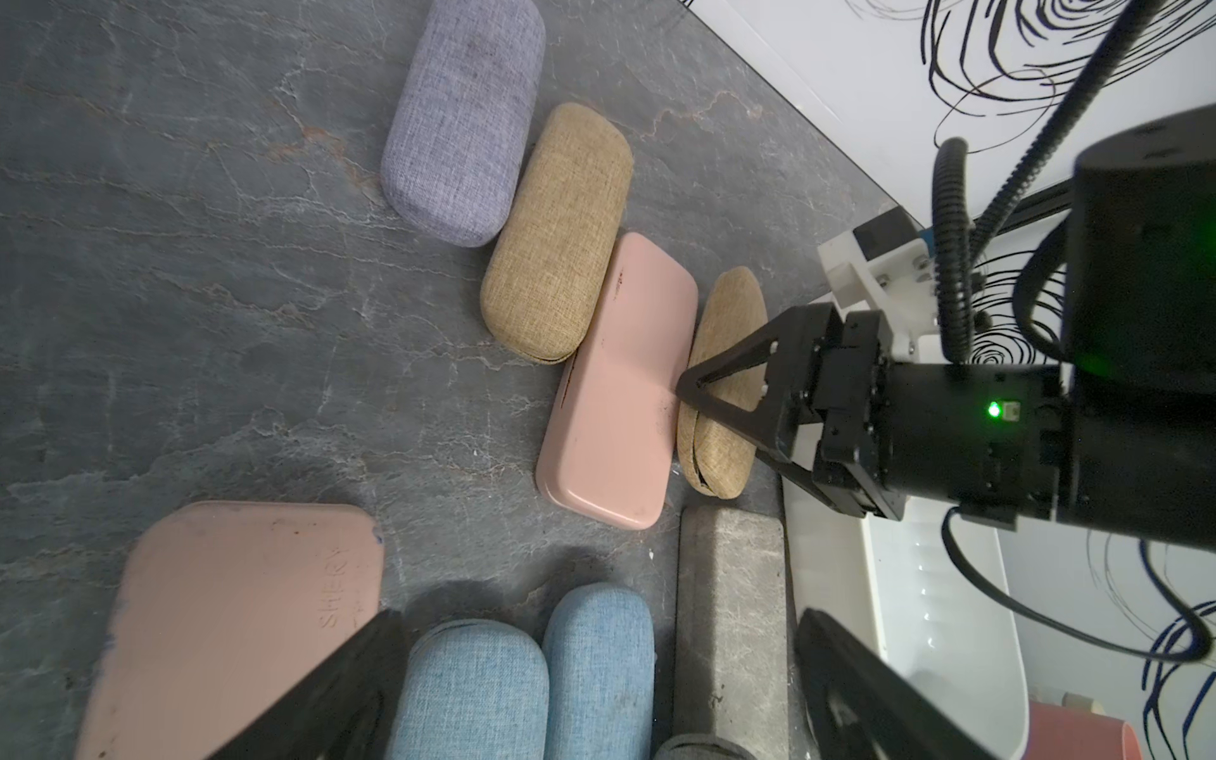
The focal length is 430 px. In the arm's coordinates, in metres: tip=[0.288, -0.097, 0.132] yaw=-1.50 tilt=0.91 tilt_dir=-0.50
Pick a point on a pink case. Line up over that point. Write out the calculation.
Pink case: at (610, 436)
Where the gripper would land: (447, 565)
Offset right in the picture ≈ 0.070 m
Offset up in the picture ≈ 0.056 m
Picture right, in the arm's axes = (cos(yaw), sin(yaw)) = (cos(-1.50), sin(-1.50)) = (0.071, -0.997)
Picture up, in the arm's axes = (-sin(yaw), cos(yaw)) = (0.997, 0.071)
Move = offset right × picture right + offset up × picture up = 0.070 × (0.071, -0.997) + 0.056 × (0.997, 0.071) = (0.061, -0.066) m
New position = tip + move = (0.288, -0.097) + (0.061, -0.066) = (0.349, -0.163) m
Length of the move = √(0.061² + (-0.066)²) = 0.090 m
Lined up already (within 0.02 m)? 0.090 ≥ 0.02, so no
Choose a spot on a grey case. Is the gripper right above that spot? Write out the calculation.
Grey case: at (458, 135)
Where the gripper would land: (447, 565)
Offset right in the picture ≈ -0.021 m, ignoring height (the point only appears right of the landing spot because of the viewpoint)
Offset up in the picture ≈ 0.181 m
Picture right, in the arm's axes = (cos(yaw), sin(yaw)) = (cos(-1.50), sin(-1.50)) = (0.071, -0.997)
Picture up, in the arm's axes = (-sin(yaw), cos(yaw)) = (0.997, 0.071)
Move = offset right × picture right + offset up × picture up = -0.021 × (0.071, -0.997) + 0.181 × (0.997, 0.071) = (0.179, 0.034) m
New position = tip + move = (0.288, -0.097) + (0.179, 0.034) = (0.467, -0.063) m
Length of the move = √(0.179² + 0.034²) = 0.182 m
Lined up (within 0.02 m)? 0.182 ≥ 0.02, so no
